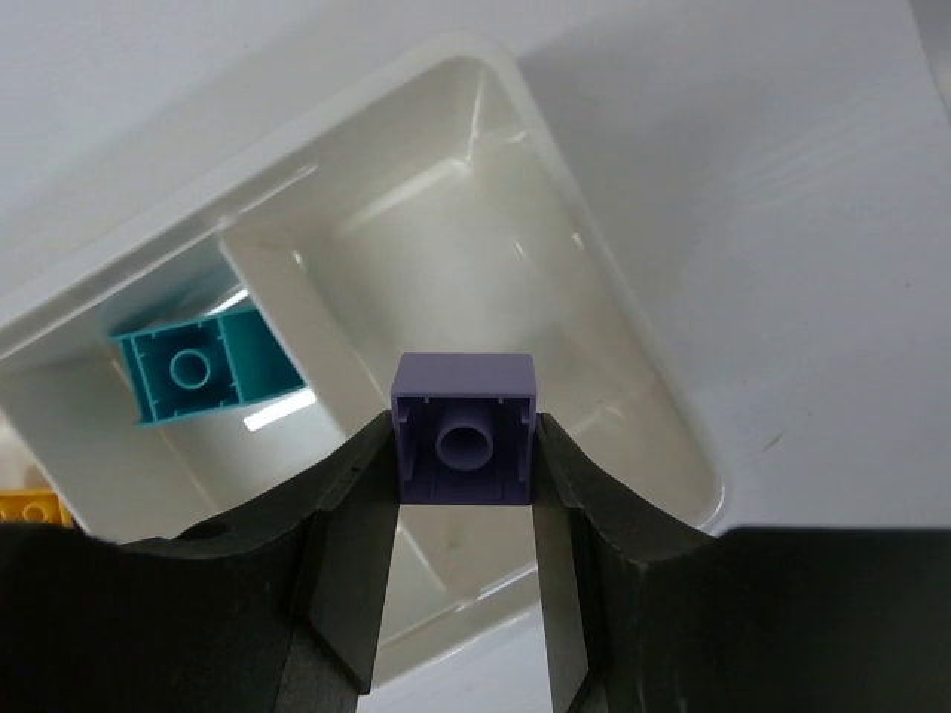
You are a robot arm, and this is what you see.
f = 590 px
[request] Select the object closer to the gripper's fingertips: the wide white plastic tray at [617, 297] or the teal plastic brick at [195, 376].
[reply] wide white plastic tray
[request] Direction check: does moving the square purple brick at [464, 424] to the wide white plastic tray at [617, 297] mean going left or right in the image?
[reply] right
[request] depth check: moving the teal plastic brick at [195, 376] to the square purple brick at [464, 424], does it go closer to the camera or farther from it?
[reply] closer
[request] From the square purple brick at [464, 424], which vertical direction in the image leads to the wide white plastic tray at [617, 297]? Say up or down.
[reply] up
